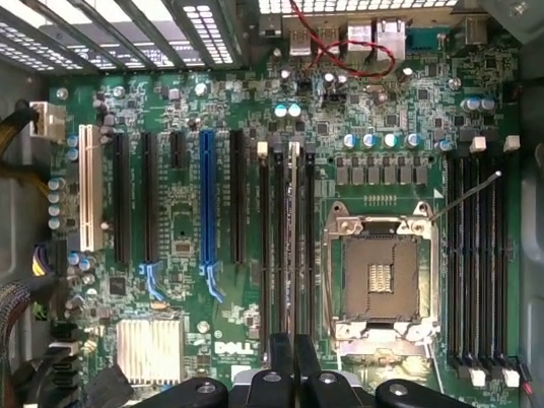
**which one is more distant pixel (211, 225) or pixel (184, 0)
Answer in JSON.**
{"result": "pixel (211, 225)"}

**How far do you reckon pixel (543, 170) is from pixel (211, 225) in inches? Answer in JSON.**
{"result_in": 8.4}

**How far apart, point to point, are pixel (184, 0) and pixel (75, 13) in inches? Answer in JSON.**
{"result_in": 2.3}

